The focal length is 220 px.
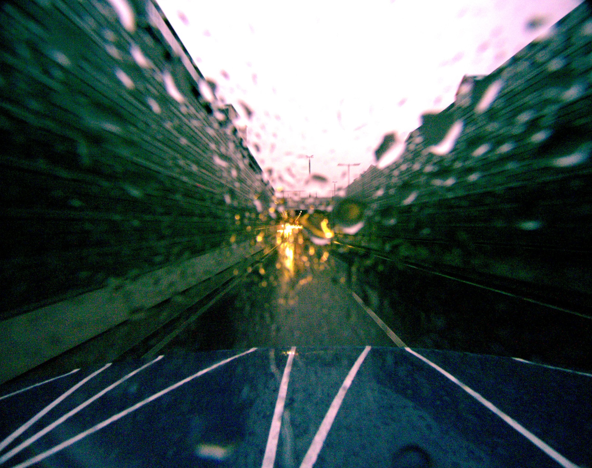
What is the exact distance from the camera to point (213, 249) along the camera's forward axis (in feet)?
24.9

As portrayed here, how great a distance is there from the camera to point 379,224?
14.8 meters

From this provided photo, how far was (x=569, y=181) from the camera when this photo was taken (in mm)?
4485

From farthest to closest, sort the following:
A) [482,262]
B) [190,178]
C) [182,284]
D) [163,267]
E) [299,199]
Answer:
[299,199]
[482,262]
[190,178]
[182,284]
[163,267]

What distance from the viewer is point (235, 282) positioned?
25.0 feet

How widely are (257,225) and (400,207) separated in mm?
9513

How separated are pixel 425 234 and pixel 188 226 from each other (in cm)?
908

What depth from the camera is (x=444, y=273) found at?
25.5 feet

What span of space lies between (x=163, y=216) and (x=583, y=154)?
27.6 feet

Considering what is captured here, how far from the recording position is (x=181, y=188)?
5.52m

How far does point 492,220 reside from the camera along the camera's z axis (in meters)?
6.22

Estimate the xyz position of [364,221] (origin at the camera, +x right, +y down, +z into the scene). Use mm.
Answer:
(5511, -1047, 18017)

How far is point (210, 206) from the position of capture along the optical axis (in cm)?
733

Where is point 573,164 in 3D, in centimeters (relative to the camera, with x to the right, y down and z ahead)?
(548, -137, 445)

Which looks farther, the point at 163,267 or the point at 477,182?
the point at 477,182

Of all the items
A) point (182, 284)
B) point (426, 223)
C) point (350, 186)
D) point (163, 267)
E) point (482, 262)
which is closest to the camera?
point (163, 267)

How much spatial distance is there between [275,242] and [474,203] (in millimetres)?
24131

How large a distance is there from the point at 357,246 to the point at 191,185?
15737 mm

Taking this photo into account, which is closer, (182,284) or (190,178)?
(182,284)

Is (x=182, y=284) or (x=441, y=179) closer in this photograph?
(x=182, y=284)

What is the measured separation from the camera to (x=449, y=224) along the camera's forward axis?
8.01 metres

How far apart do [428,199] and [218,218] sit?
27.6 ft

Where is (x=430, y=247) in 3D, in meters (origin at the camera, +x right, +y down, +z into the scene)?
(5.31, 0.55, 8.78)
